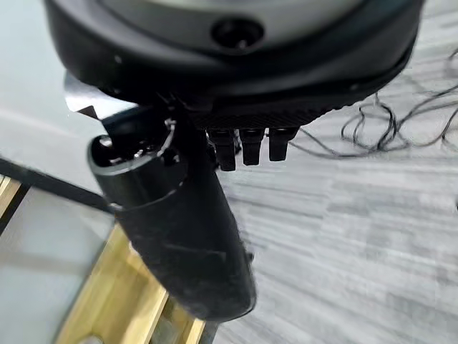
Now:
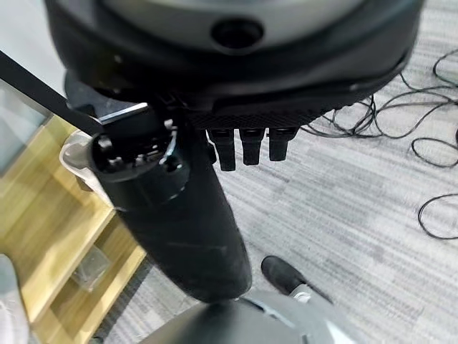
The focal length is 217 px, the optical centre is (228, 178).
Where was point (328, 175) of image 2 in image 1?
[360, 201]
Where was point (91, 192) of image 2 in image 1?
hidden
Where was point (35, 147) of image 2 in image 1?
[111, 241]
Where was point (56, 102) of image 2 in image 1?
hidden
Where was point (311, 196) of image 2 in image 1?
[350, 227]
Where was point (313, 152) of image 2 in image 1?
[338, 184]
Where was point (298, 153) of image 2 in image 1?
[325, 189]
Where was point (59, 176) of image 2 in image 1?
[130, 260]
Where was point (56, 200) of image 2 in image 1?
[130, 280]
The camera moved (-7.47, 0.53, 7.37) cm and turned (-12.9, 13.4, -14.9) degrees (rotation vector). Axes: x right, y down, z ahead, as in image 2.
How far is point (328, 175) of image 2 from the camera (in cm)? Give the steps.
Match in image 1: (360, 201)
Lens distortion: small
With the camera's turn undone = (360, 201) rotated by (12.9, -13.4, 14.9) degrees = (294, 176)
Disparity in x = 294 - 328 = -34 px
Pixels from centre = 294 - 228 = 66 px
Depth = (focal length * move right - pixels from centre * move ahead) / disparity = (217 * (-7.47) - 66 * 7.37) / (-34) = (-1620.99 - 486.42) / (-34) = -2107.41 / (-34) = 62.0 cm
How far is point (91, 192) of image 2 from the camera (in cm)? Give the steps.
Match in image 1: hidden, so can't triangulate
Estimated depth: about 46.5 cm
